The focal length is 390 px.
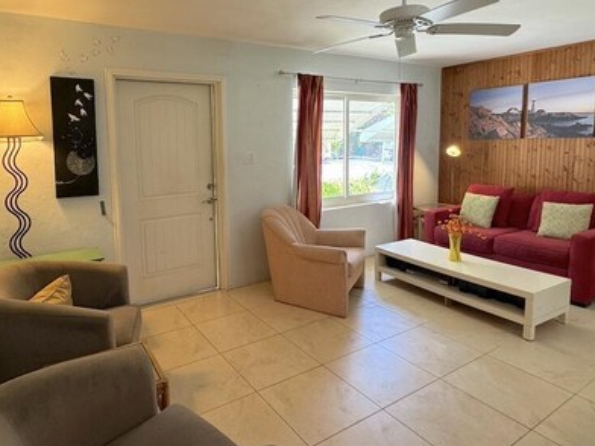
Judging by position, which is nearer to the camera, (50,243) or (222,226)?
(50,243)

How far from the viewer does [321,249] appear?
3.32 m

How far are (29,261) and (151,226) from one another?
1.20 meters

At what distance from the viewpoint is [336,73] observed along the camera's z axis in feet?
14.0

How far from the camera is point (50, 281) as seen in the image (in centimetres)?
221

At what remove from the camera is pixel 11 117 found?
2307 millimetres

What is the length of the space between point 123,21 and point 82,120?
83 cm

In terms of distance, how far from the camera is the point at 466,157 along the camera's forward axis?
5.31m

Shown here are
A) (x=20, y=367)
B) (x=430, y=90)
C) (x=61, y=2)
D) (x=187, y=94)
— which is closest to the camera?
(x=20, y=367)

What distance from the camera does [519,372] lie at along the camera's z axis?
2651 millimetres

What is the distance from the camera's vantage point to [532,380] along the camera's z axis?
2579mm

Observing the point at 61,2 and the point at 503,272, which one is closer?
the point at 61,2

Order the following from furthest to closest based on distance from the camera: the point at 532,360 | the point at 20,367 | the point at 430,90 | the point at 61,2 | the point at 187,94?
the point at 430,90 → the point at 187,94 → the point at 532,360 → the point at 61,2 → the point at 20,367

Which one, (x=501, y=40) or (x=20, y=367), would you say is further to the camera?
(x=501, y=40)

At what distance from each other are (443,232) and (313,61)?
238 cm

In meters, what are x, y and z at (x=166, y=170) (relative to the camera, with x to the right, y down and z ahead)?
(-1.19, -0.48, 3.38)

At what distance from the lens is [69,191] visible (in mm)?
2835

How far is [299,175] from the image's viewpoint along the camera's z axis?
4118 mm

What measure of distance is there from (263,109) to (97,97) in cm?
153

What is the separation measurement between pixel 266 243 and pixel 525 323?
6.74ft

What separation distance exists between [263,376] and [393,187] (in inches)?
133

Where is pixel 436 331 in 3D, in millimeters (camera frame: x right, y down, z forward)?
(1002, 780, 3159)

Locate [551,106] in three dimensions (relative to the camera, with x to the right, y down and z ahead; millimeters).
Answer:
(2700, -1285, 4445)
